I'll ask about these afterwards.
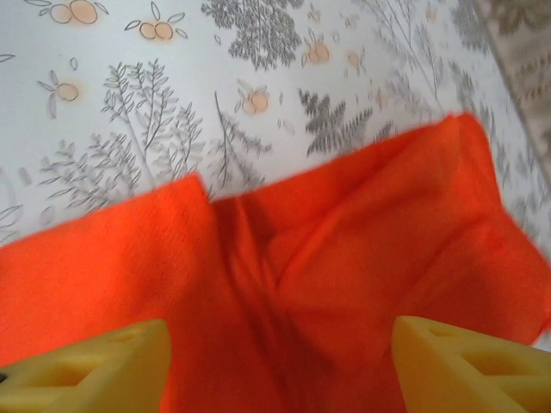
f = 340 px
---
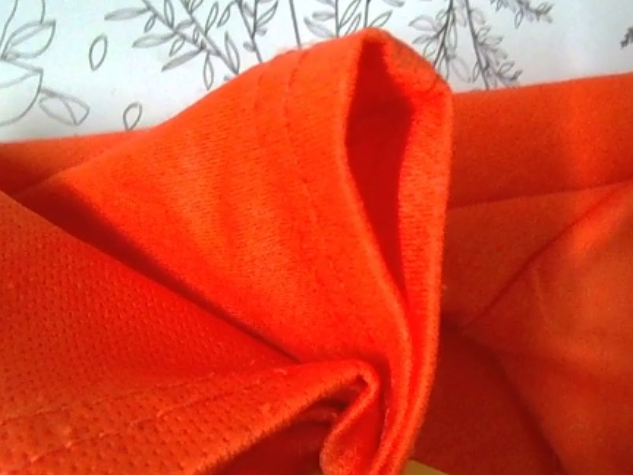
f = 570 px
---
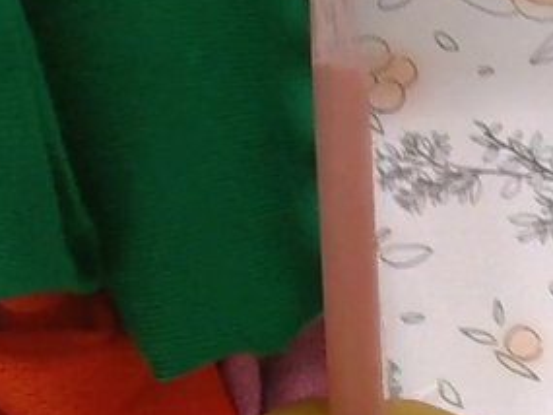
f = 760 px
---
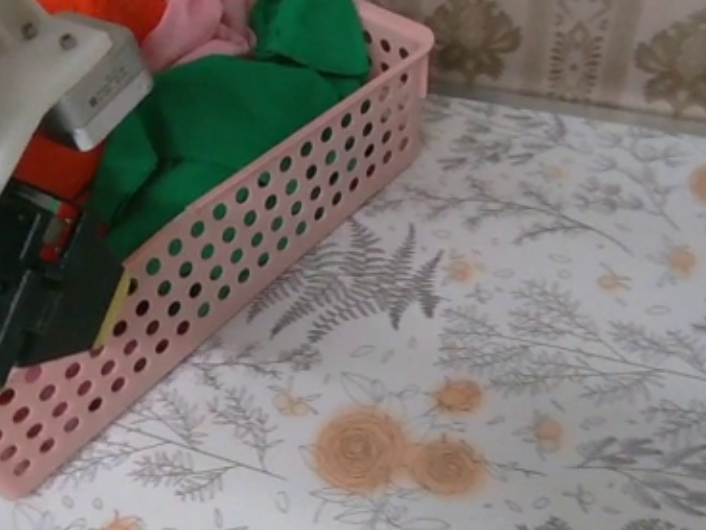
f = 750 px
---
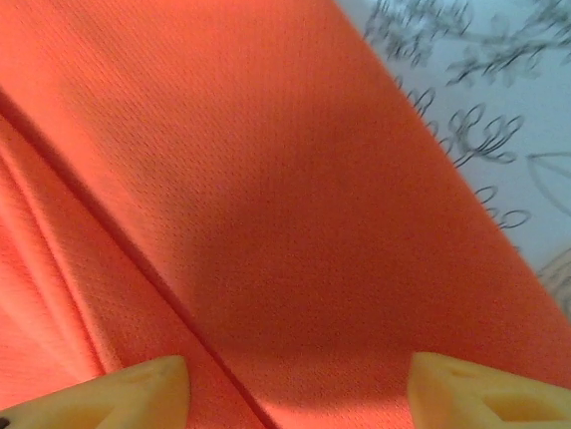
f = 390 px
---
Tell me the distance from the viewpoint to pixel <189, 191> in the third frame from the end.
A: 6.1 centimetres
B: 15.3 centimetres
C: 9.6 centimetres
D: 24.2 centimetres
C

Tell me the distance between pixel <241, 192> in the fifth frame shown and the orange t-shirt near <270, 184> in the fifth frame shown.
0.7 centimetres

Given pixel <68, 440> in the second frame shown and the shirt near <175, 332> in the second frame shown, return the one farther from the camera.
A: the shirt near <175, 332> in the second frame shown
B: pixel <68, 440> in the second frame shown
A

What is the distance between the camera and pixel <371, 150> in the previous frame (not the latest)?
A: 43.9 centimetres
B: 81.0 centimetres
A

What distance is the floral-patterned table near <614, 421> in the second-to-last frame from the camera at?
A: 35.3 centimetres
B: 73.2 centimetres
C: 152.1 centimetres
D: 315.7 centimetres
A

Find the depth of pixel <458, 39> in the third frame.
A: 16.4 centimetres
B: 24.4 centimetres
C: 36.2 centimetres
A

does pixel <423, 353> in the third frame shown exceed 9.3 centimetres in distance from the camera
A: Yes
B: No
A

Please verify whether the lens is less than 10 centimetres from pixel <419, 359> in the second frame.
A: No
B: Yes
B

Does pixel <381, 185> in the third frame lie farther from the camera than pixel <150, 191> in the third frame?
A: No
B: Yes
B

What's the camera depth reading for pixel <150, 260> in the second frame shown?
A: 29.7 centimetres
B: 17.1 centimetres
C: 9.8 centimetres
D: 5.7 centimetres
C

